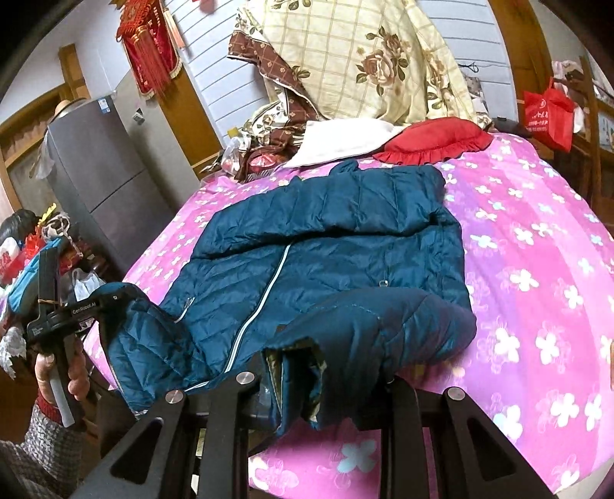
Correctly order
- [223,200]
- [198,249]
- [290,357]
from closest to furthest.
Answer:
1. [290,357]
2. [198,249]
3. [223,200]

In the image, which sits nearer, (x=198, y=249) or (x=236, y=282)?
(x=236, y=282)

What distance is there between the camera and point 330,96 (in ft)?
2.900

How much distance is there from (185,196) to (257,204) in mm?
1589

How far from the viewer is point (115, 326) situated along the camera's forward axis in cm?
21.7

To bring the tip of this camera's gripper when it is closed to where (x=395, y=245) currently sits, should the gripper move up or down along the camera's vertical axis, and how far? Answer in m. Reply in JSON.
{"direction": "up", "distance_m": 0.075}

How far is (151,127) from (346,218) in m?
1.889

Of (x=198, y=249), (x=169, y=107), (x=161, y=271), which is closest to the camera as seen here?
(x=198, y=249)

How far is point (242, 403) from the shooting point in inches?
2.79

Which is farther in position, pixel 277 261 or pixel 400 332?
pixel 277 261

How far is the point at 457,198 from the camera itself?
1.297ft

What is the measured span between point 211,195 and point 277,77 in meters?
0.645

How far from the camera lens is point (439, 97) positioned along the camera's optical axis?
678 millimetres

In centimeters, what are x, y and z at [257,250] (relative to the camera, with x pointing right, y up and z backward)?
(-9.8, 4.2, -44.0)

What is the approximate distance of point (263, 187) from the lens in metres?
0.800

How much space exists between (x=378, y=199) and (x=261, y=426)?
1.181ft

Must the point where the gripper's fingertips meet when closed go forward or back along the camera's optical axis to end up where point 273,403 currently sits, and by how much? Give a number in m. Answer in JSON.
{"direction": "back", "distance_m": 0.058}

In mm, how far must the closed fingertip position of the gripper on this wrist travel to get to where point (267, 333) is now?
165

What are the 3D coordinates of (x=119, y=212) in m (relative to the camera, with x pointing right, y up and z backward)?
(-1.181, 0.376, -1.090)

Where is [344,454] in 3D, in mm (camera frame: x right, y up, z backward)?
(35, -175, -177)

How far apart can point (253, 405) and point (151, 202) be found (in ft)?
5.751

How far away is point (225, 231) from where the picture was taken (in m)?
0.473

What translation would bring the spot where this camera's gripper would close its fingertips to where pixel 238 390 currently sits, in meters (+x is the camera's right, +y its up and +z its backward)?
(-0.025, -0.004, 0.058)

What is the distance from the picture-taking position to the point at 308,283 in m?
0.324

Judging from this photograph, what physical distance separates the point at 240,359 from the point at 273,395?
0.703ft

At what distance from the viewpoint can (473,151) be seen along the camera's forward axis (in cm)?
51.6
